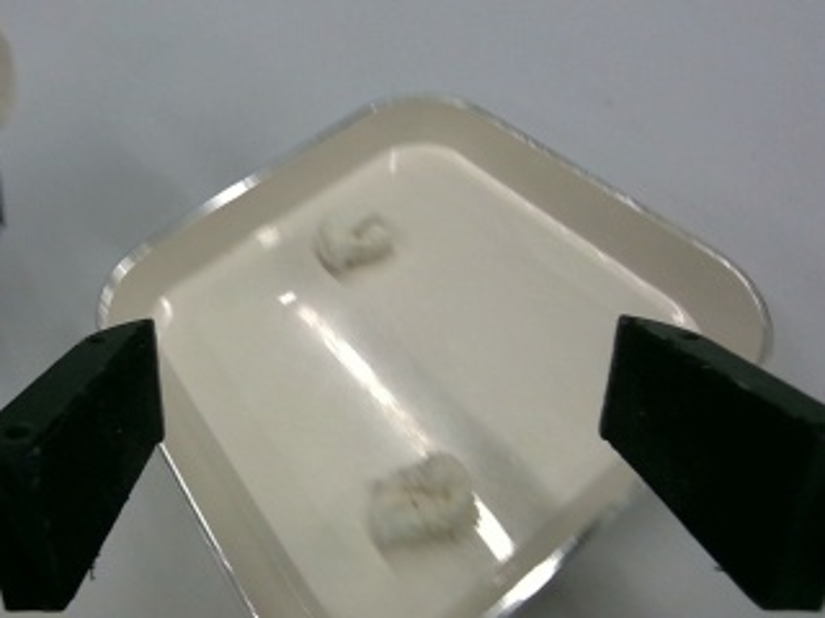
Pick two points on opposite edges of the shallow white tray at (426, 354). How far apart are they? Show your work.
True size ≈ 14.9 cm
Opposite edges: (196, 507), (657, 219)
Apparent size = √((657 − 196)² + (507 − 219)²) = 544 px
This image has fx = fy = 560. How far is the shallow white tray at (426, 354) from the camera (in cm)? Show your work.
Depth = focal length × true size ÷ apparent size = 560 × 14.9 ÷ 544 = 15.3 cm
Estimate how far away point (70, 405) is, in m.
0.07
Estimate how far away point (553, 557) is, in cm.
11.5
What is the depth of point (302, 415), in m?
0.16
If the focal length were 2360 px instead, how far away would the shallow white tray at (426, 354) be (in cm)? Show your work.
Depth = focal length × true size ÷ apparent size = 2360 × 14.9 ÷ 544 = 64.6 cm
